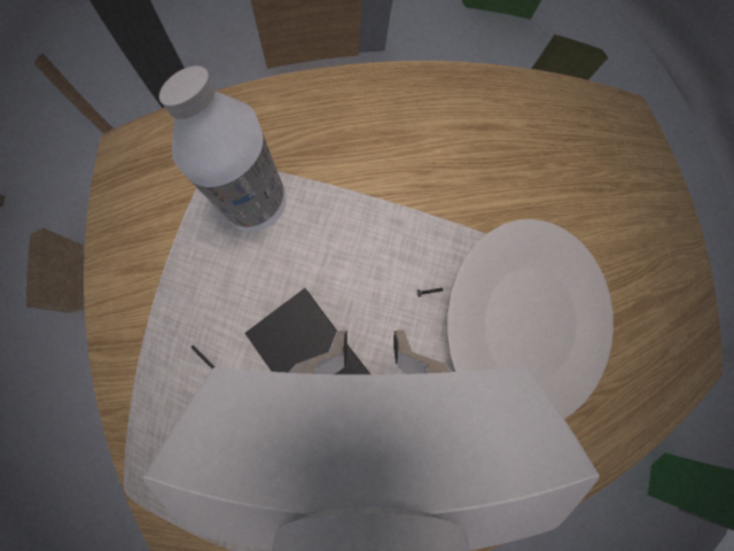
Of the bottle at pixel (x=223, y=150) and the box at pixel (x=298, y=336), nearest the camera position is the bottle.
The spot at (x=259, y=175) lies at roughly 20.5 cm from the camera.
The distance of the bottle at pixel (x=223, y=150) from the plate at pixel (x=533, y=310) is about 30.4 cm.
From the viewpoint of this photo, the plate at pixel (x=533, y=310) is 28.2 cm away.
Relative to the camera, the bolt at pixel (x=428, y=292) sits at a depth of 27.7 cm.
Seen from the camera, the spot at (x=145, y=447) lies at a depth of 23.2 cm.
